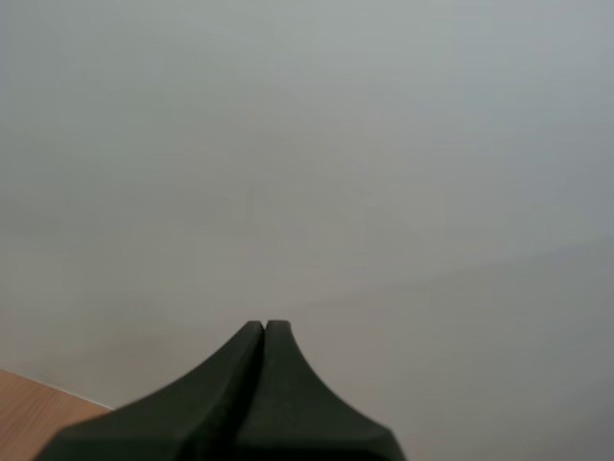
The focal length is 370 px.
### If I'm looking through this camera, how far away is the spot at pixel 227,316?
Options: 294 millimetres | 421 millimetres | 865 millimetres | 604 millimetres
421 millimetres

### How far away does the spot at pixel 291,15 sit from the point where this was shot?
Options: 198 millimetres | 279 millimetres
279 millimetres

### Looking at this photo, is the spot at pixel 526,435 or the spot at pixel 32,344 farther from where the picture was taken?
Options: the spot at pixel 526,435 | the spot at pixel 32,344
the spot at pixel 32,344

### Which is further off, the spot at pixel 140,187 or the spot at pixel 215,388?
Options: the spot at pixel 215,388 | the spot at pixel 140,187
the spot at pixel 140,187

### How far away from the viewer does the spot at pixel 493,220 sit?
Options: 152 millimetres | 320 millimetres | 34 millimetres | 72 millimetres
320 millimetres

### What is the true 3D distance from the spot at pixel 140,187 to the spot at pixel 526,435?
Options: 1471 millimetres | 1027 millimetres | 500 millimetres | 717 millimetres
500 millimetres

